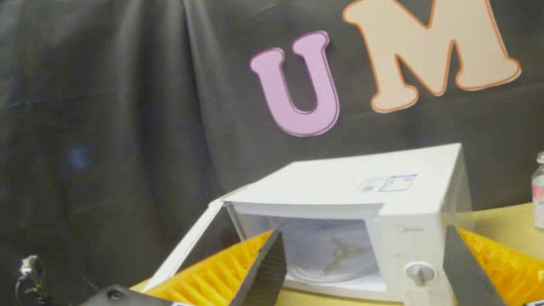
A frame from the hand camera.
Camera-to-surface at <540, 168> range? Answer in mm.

441 mm

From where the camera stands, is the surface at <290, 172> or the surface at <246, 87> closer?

The surface at <290, 172>

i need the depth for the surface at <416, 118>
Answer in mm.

657 mm

